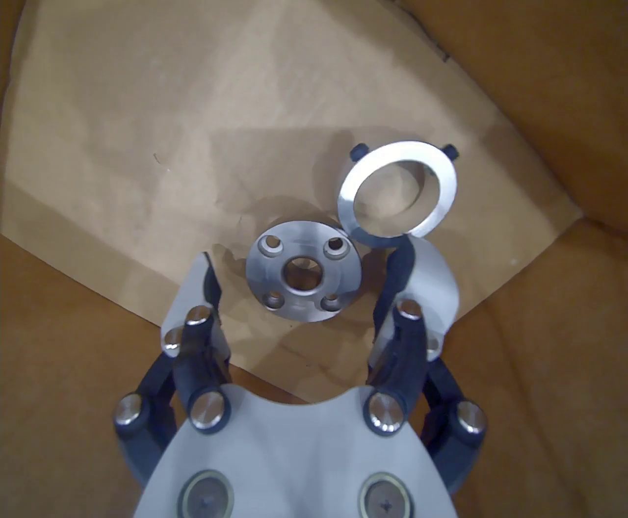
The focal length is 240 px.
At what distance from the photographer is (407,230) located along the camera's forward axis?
11.2 centimetres

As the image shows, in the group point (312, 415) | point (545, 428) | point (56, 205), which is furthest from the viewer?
point (56, 205)

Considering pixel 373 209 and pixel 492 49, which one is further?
pixel 373 209

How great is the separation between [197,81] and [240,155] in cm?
3.4

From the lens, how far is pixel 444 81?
0.304 ft

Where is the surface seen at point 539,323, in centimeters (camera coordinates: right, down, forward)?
(11.7, 3.6, 10.8)

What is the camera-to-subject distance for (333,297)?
0.382 ft

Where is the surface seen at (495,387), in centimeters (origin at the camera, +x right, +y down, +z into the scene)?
(9.5, 6.8, 10.9)

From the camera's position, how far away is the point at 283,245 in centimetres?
10.5

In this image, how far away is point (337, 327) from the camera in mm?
153

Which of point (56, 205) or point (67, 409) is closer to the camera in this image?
point (67, 409)

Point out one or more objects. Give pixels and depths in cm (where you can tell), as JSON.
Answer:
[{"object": "wide metal ring", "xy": [397, 194]}, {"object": "round metal flange", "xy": [302, 277], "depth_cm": 12.6}]

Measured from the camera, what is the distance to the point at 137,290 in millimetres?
148

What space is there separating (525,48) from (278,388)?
8.95 inches

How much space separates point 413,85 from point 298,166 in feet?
0.20

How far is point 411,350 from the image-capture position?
0.230 ft

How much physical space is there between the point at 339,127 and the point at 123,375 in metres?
0.18

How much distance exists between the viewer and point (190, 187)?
11.8 cm
